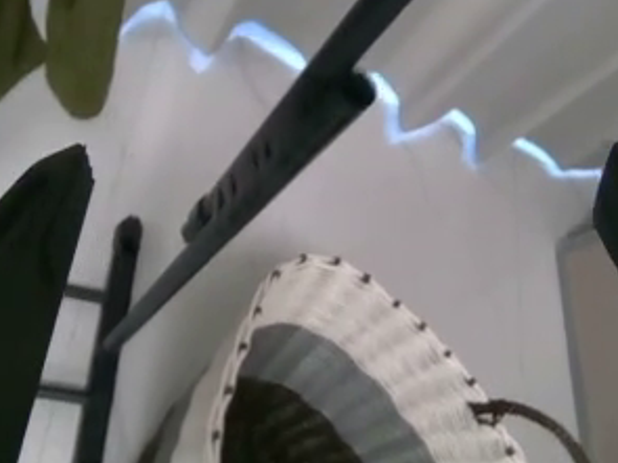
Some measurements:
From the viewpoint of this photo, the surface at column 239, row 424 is 0.94 m away.
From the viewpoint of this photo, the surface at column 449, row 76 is 1.22 m away.
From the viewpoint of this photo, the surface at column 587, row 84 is 1.18 m away.
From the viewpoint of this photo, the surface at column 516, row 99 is 1.28 m away.
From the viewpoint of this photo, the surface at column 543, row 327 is 1.36 m away.
